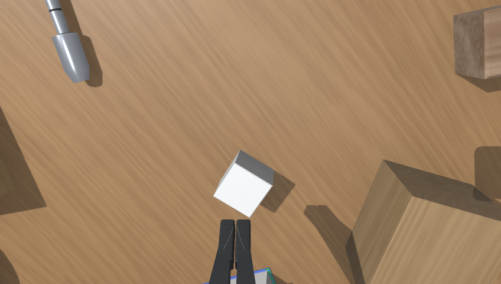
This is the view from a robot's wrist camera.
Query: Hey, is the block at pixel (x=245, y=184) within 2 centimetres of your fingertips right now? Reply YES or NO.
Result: NO
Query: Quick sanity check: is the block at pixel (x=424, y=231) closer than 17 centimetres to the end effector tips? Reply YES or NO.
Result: YES
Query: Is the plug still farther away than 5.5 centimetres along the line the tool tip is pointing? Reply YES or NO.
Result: YES
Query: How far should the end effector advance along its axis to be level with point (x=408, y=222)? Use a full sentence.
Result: Measured along the approach axis, the fingertips are short of point (x=408, y=222) by 0.7 centimetres.
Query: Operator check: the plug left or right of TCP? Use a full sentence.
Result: To line up with the plug, the gripper must shift left.
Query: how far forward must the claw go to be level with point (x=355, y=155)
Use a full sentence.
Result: The axial distance from the jaws to point (x=355, y=155) is 5.7 centimetres.
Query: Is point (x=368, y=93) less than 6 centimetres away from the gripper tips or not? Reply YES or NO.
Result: NO
